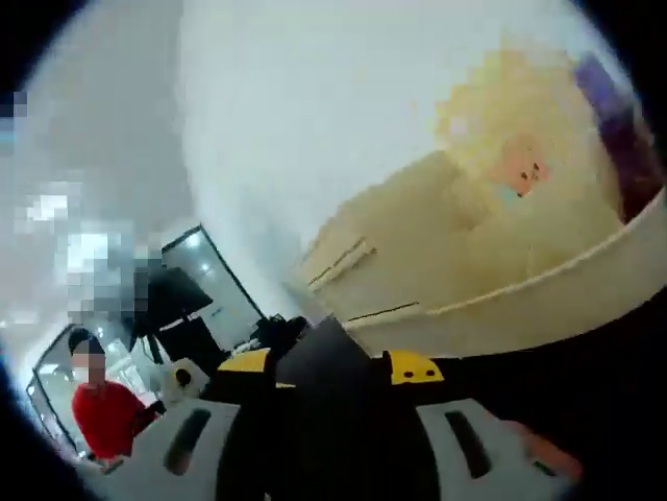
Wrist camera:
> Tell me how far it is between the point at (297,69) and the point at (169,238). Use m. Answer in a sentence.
As the crow flies, the point at (297,69) to the point at (169,238) is 2.554 m.
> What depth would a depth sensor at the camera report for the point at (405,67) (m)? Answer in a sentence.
The camera is separated from the point at (405,67) by 0.256 m.
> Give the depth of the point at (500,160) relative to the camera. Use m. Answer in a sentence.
Seen from the camera, the point at (500,160) lies at a depth of 0.123 m.
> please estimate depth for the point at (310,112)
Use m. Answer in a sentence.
The distance from the camera to the point at (310,112) comes out to 0.451 m.
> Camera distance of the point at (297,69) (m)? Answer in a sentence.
The distance from the camera to the point at (297,69) is 0.389 m.
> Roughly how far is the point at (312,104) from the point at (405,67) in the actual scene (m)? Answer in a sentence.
The distance from the point at (312,104) to the point at (405,67) is 0.247 m.
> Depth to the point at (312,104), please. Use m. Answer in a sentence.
The distance between the lens and the point at (312,104) is 0.432 m.
